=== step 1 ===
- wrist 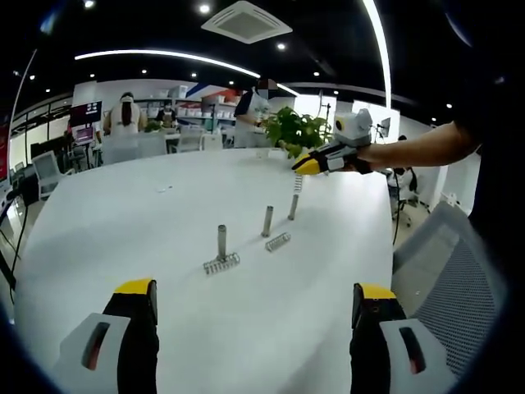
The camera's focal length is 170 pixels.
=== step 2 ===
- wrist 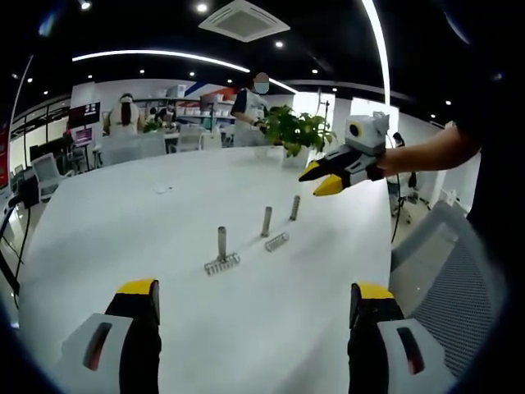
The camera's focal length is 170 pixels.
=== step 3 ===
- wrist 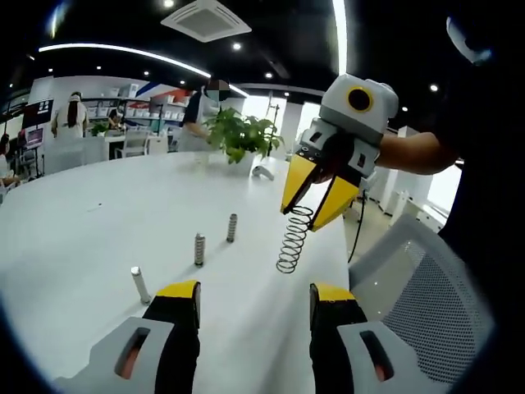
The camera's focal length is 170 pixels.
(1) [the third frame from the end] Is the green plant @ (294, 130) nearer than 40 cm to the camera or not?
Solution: No.
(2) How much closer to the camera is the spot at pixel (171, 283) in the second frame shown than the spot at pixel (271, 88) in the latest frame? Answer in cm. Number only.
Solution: 417.5
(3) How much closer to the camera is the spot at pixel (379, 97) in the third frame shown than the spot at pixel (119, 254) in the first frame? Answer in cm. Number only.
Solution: 8.9
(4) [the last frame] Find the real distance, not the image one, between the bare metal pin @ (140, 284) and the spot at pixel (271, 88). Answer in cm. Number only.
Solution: 555.6
